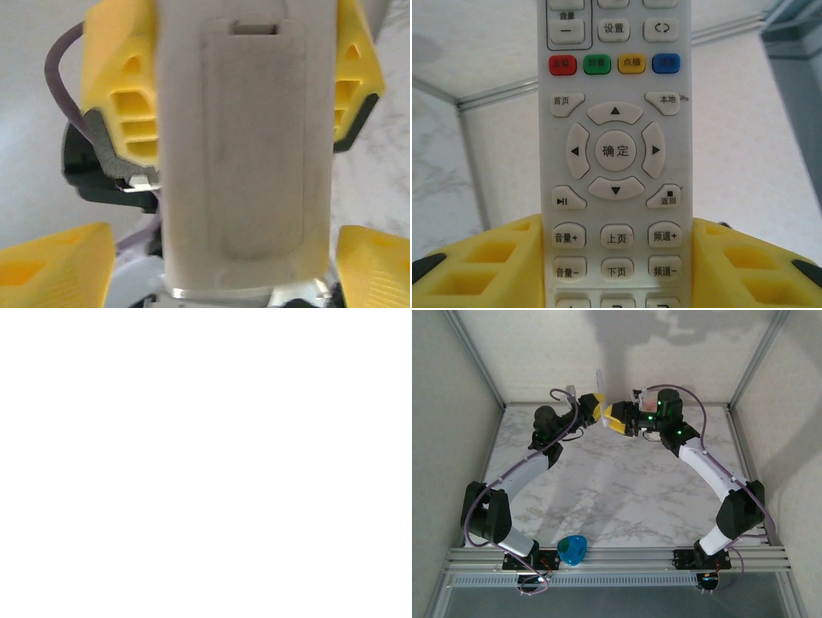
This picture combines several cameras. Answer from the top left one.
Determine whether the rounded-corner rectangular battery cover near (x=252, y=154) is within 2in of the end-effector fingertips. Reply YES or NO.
YES.

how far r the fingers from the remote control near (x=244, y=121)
Looks like 37mm.

